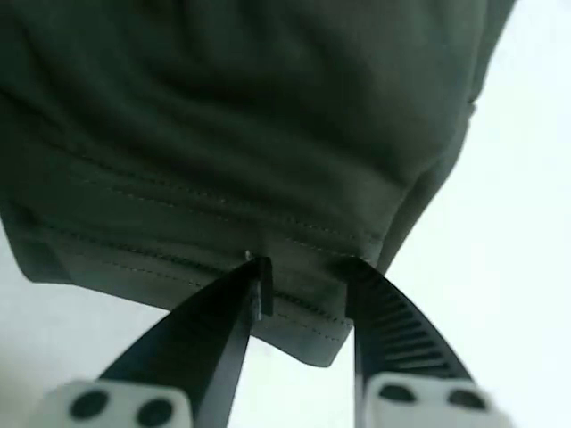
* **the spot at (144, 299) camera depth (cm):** 13.5
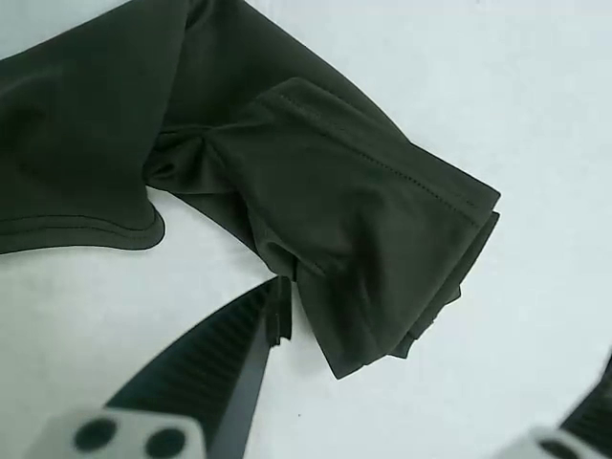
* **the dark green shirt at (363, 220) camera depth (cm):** 19.1
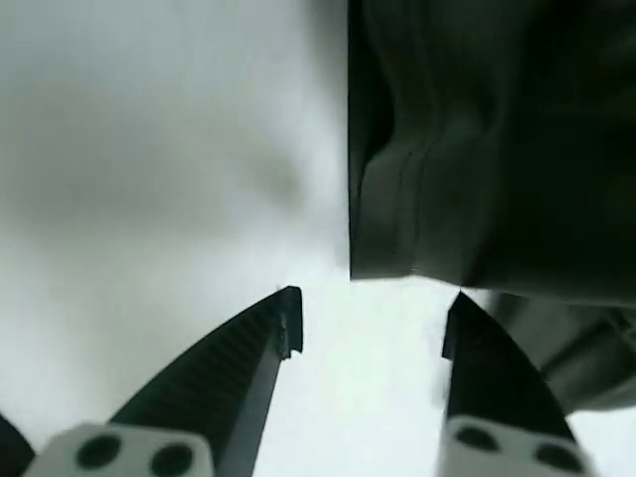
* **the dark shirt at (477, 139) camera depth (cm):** 13.5
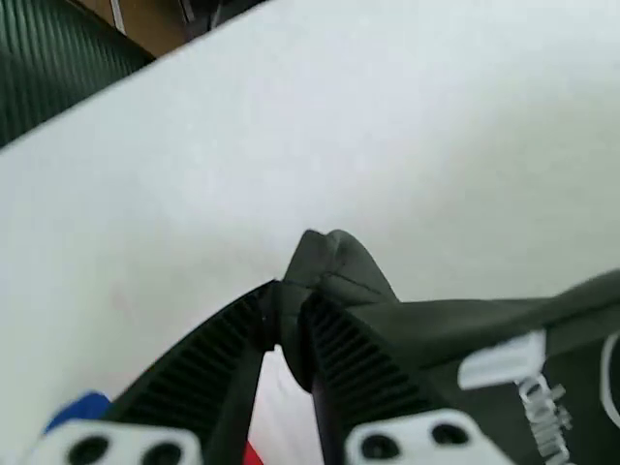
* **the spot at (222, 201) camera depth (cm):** 28.7
